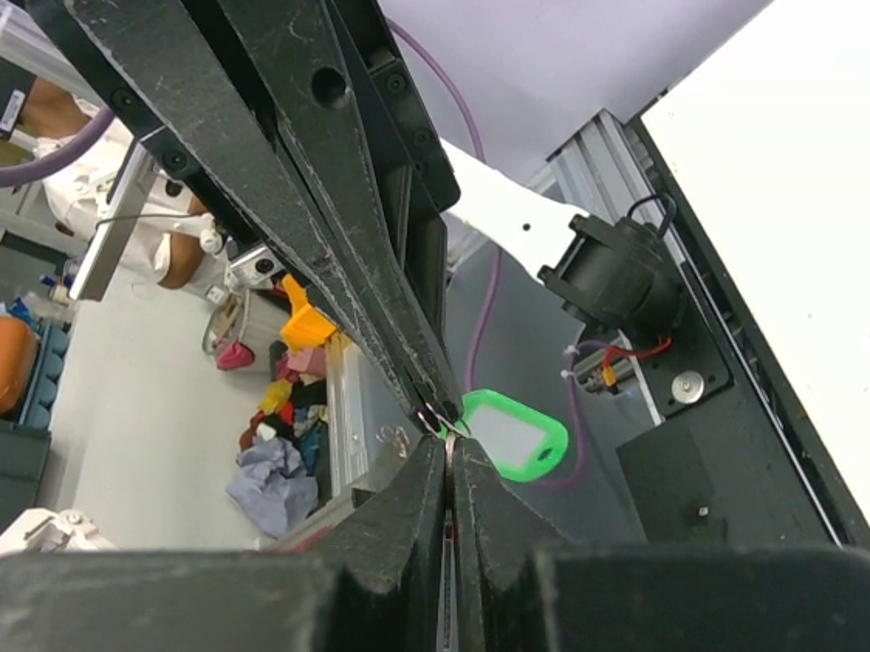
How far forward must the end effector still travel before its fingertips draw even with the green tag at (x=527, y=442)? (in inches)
0.6 in

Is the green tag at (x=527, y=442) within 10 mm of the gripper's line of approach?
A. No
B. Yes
A

